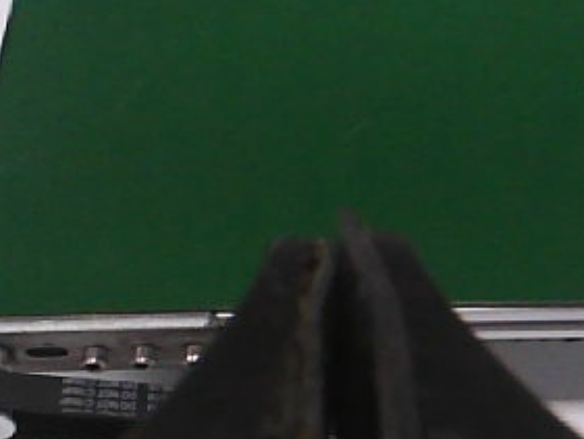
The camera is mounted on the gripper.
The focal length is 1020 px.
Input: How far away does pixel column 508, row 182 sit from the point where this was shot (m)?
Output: 0.319 meters
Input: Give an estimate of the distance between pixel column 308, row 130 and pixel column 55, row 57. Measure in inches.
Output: 3.6 inches
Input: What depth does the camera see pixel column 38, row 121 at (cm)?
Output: 33.3 centimeters
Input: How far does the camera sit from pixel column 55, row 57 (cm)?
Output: 34.7 centimeters
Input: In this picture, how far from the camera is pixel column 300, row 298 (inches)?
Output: 3.8 inches
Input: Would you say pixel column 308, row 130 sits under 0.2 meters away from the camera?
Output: no
